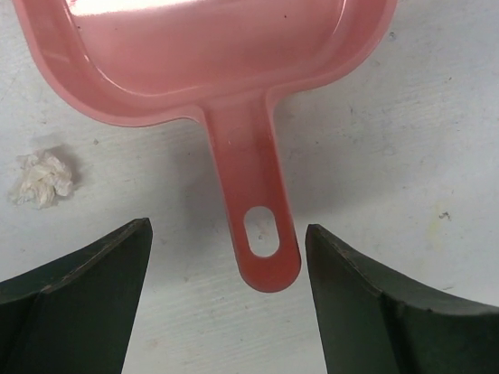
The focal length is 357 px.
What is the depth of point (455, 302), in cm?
7.4
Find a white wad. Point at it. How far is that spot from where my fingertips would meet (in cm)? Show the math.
Where the fingertips would meet: at (227, 230), depth ≈ 14.9 cm
White wad: at (43, 178), depth ≈ 16.7 cm
Ahead = object depth - fingertip depth = 16.7 - 14.9 = 1.8 cm
Right of the fingertips ≈ -8.7 cm
Down from the fingertips ≈ -2.2 cm
Straight-line distance = √(ahead² + right² + down²) = √(1.8² + (-8.7)² + (-2.2)²) = 9.2 cm
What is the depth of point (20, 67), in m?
0.158
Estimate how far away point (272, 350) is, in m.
0.224
